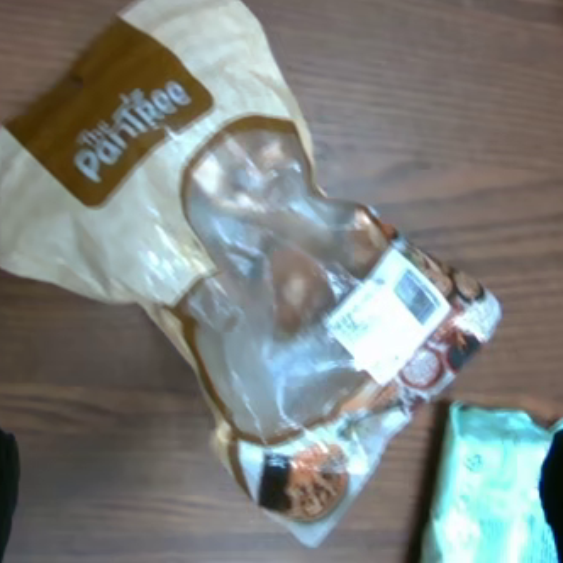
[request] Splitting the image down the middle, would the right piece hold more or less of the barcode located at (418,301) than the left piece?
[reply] More
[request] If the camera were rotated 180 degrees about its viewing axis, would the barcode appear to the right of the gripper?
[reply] No
